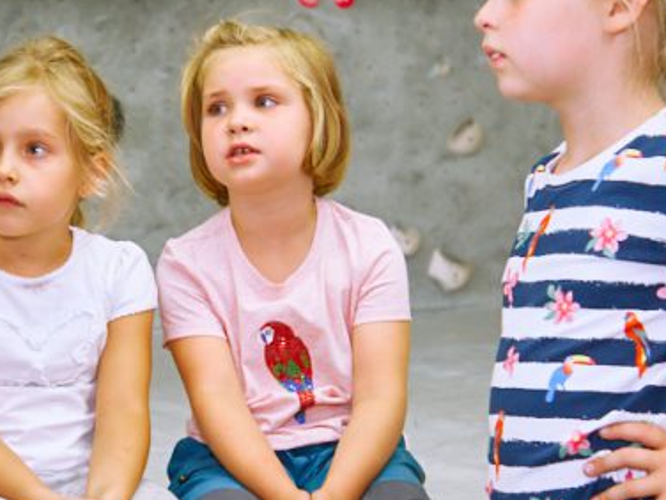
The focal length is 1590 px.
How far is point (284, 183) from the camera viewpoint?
1.89m

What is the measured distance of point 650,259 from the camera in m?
1.47

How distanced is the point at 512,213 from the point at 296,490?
3.31m

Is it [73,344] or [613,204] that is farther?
[73,344]

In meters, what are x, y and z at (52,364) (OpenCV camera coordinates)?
(-0.32, 0.13, 1.78)

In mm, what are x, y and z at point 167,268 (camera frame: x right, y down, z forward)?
(-198, 22, 1900)

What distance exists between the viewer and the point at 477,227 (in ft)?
16.2

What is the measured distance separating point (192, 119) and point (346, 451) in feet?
1.51

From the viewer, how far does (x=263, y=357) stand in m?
1.89

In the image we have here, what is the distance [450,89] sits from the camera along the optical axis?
4.87m

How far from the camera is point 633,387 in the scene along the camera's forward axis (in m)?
1.48

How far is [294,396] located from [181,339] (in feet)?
0.50

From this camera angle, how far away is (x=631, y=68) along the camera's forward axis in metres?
1.57

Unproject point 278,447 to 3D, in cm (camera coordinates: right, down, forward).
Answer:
(-6, 23, 187)

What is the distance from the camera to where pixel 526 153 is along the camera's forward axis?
16.4 ft

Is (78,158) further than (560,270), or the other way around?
(78,158)

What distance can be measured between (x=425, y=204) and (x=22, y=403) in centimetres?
317

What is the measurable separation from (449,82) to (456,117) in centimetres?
11

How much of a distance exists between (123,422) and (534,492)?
18.9 inches

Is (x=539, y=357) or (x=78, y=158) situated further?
(x=78, y=158)

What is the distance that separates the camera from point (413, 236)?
483 cm
